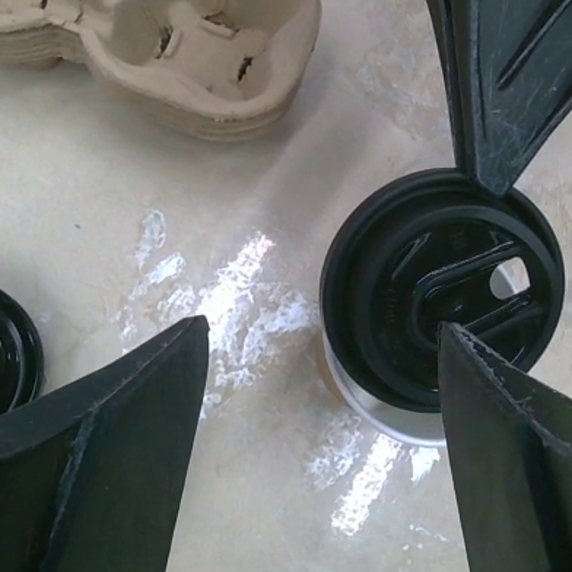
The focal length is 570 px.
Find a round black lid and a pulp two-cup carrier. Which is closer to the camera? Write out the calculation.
Round black lid: pixel (444, 288), depth ≈ 18.7 cm
Pulp two-cup carrier: pixel (126, 3), depth ≈ 27.2 cm
Comparison: 18.7 < 27.2
Closer: round black lid
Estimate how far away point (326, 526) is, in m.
0.282
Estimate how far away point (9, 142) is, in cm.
30.0
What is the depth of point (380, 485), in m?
0.295
